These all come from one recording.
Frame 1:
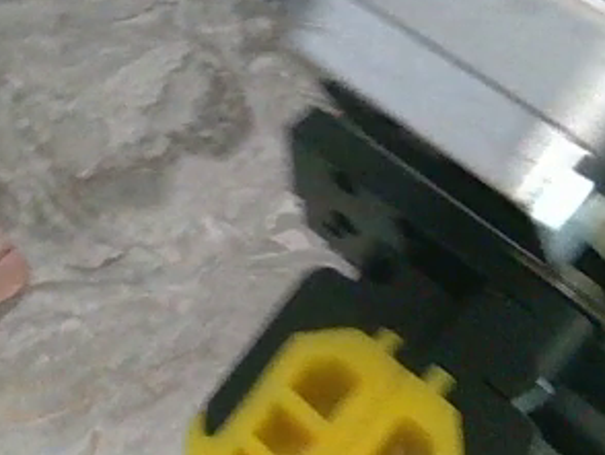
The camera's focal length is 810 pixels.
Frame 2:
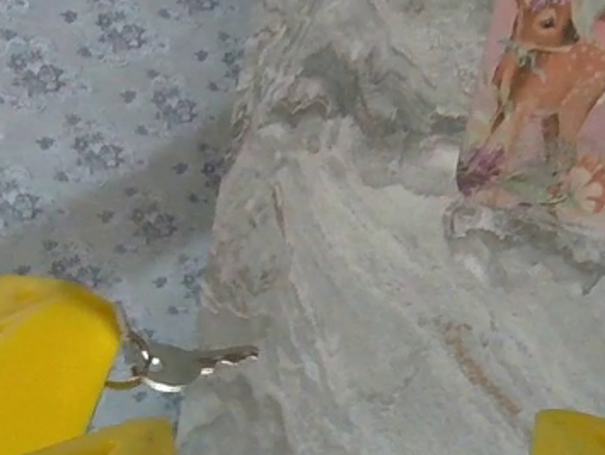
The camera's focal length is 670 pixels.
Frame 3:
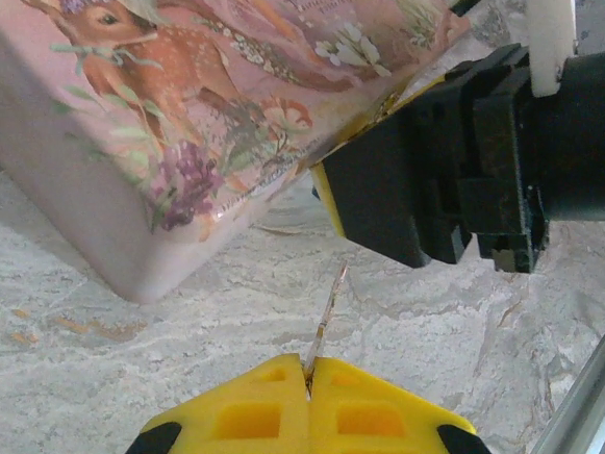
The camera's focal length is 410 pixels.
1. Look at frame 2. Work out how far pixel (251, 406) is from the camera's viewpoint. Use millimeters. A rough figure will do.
It's about 526 mm away.
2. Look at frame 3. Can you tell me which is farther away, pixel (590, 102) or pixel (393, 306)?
Pixel (393, 306) is further.
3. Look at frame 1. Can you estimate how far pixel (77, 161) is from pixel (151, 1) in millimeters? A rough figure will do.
I get 211 mm.
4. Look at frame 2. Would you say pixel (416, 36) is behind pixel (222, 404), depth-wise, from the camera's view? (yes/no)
no
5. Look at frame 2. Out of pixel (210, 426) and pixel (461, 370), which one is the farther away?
Pixel (210, 426), it's more distant.
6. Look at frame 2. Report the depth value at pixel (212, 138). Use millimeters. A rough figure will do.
Maybe 693 mm.
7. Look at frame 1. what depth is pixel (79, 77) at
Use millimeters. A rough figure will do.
Close to 575 mm.
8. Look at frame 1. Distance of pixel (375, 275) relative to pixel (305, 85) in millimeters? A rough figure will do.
Looks like 597 mm.
